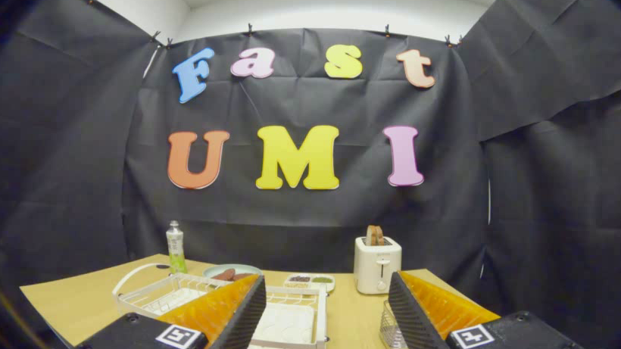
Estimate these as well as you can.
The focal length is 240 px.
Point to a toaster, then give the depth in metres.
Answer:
(x=377, y=264), 0.608m
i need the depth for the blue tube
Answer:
can't see any blue tube
